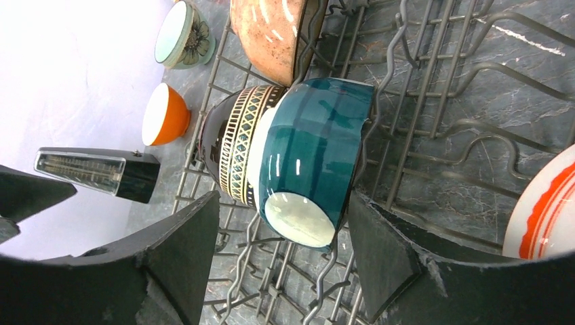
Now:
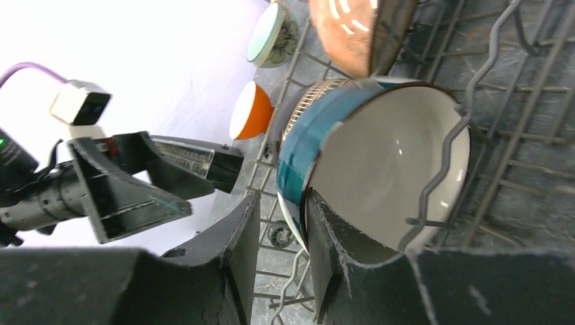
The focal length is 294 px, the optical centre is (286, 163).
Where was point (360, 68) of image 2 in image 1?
[285, 75]
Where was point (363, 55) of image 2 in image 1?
[287, 63]
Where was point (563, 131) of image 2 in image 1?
[440, 127]
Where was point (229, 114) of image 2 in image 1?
[137, 118]
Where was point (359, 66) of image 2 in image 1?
[284, 73]
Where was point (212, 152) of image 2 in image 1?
[123, 160]
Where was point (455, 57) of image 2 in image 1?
[359, 65]
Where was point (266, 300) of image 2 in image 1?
[203, 307]
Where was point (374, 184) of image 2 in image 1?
hidden
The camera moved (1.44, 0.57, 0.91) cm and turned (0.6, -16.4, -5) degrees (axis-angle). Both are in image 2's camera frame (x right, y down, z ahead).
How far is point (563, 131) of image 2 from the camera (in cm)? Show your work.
In image 1: (440, 127)
Lens distortion: small
Without the rotation = (440, 127) rotated by (-0.6, 16.4, 5) degrees = (573, 143)
Disparity in y = 143 - 131 = 12 px
Pixels from centre = 143 - 163 = -20 px
Depth = (focal length * move down - pixels from centre * move ahead) / disparity = (294 * 0.57 - (-20) * 0.91) / 12 = (167.58 - (-18.2)) / 12 = 185.78 / 12 = 15.5 cm
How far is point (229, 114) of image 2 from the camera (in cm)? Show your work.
In image 1: (137, 118)
Lens distortion: small
Without the rotation = (137, 118) rotated by (-0.6, 16.4, 5) degrees = (235, 117)
Disparity in x = 235 - 229 = 6 px, too small to triangulate
Depth: about 84.6 cm
